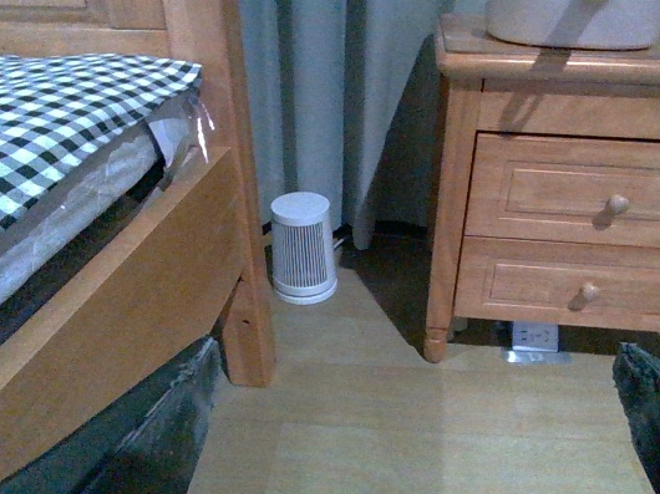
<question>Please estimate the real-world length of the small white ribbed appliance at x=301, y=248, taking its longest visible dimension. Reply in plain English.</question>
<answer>A ruler laid along the small white ribbed appliance at x=301, y=248 would read about 21.9 cm.</answer>
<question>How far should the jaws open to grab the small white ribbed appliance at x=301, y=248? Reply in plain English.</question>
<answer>The real width of the small white ribbed appliance at x=301, y=248 is roughly 11.8 cm.</answer>
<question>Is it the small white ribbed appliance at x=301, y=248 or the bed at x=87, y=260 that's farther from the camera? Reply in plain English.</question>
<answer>Of the small white ribbed appliance at x=301, y=248 and the bed at x=87, y=260, the more distant from the viewpoint is the small white ribbed appliance.</answer>
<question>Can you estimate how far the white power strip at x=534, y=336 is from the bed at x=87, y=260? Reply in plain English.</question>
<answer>The bed at x=87, y=260 and the white power strip at x=534, y=336 are 73.8 cm apart.</answer>
